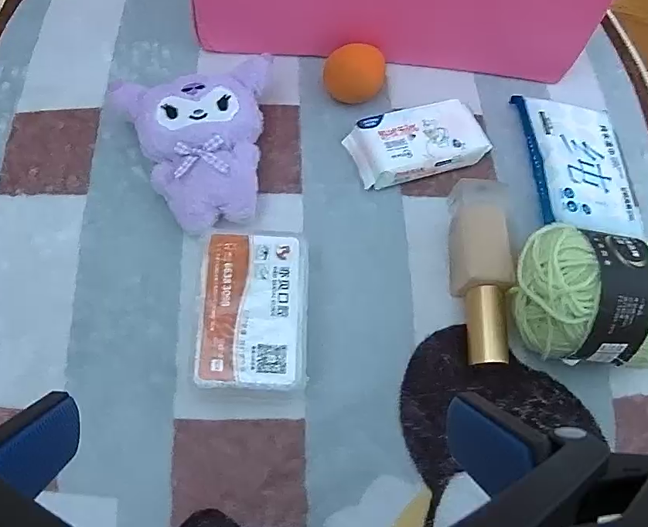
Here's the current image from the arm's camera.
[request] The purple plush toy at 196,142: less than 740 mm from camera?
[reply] Yes
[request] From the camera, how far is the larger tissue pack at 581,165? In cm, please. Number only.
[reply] 37.7
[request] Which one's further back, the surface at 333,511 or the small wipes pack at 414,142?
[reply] small wipes pack at 414,142
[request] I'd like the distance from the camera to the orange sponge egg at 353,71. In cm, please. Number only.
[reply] 36.6
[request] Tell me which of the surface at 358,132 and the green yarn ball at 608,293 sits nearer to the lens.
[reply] green yarn ball at 608,293
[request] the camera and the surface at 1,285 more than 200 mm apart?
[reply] Yes
